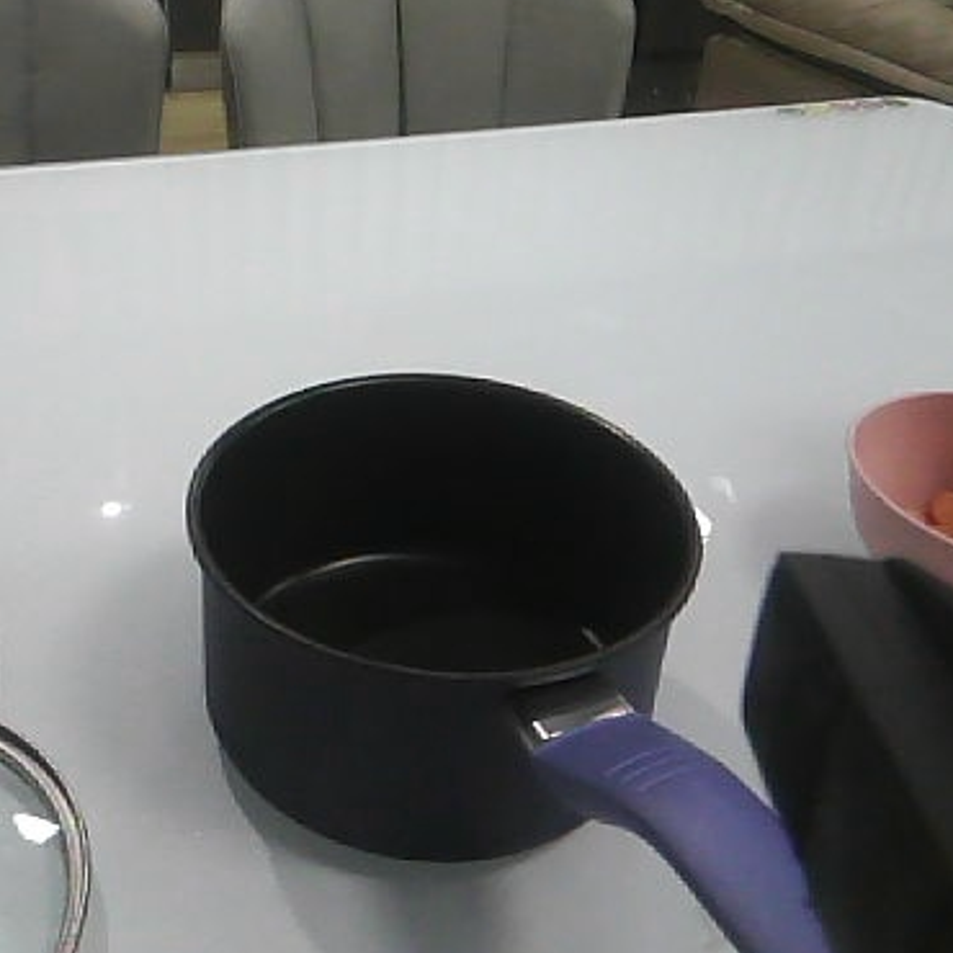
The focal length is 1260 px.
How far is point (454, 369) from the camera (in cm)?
67.4
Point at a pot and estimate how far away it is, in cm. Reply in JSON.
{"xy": [452, 562], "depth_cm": 51.4}
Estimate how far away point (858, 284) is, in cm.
79.8
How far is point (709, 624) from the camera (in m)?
0.50
